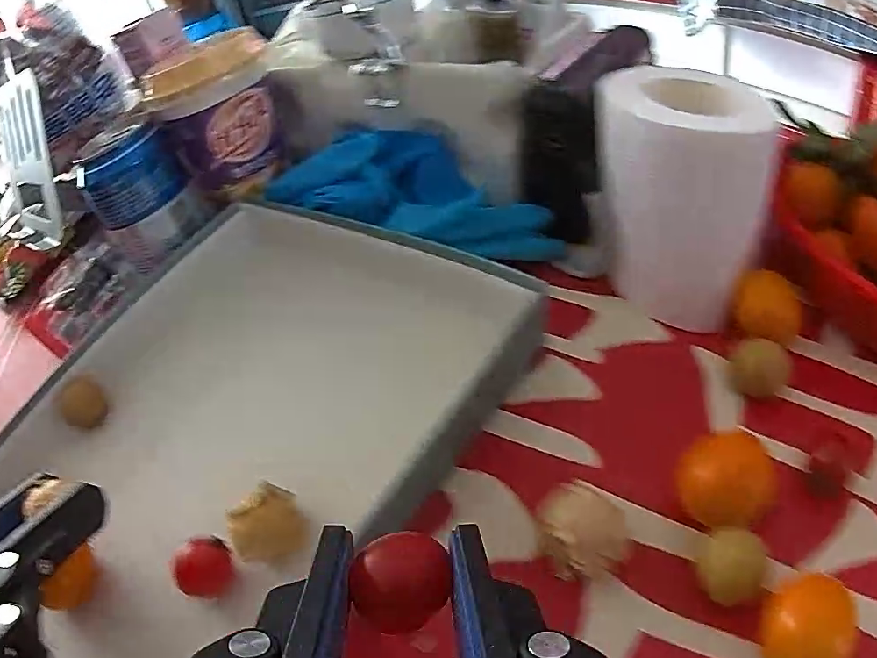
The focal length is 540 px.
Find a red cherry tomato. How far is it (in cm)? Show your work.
Location: (402, 576)
Opposite edges: (363, 617), (438, 542)
Span in the image = √((438 - 363)² + (617 - 542)²) = 106 px
Physical span ≈ 2.2 cm
Distance from the camera = focal length × physical span / span in the image = 540 × 2.2 / 106 = 11.2 cm
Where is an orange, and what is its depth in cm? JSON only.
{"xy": [807, 620], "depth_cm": 11.5}
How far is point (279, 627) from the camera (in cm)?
8.4
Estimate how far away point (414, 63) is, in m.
0.23
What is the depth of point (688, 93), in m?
0.18
